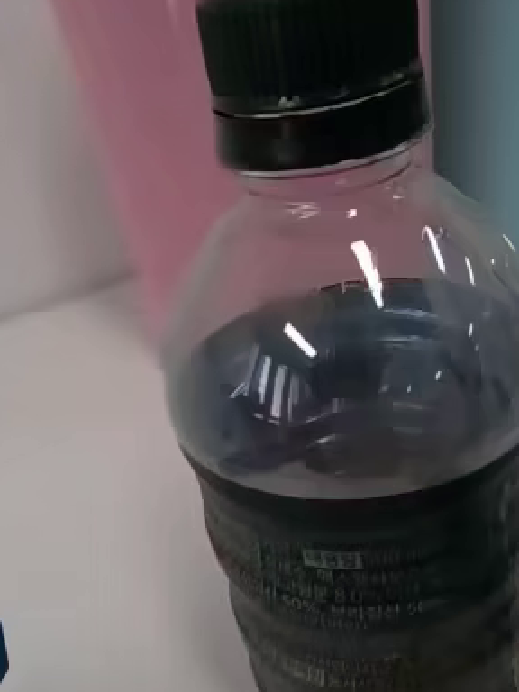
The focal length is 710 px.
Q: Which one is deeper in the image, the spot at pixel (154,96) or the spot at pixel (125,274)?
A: the spot at pixel (125,274)
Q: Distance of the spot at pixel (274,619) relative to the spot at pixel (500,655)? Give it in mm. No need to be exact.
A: ~44 mm
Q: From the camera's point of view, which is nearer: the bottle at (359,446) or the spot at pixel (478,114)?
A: the bottle at (359,446)
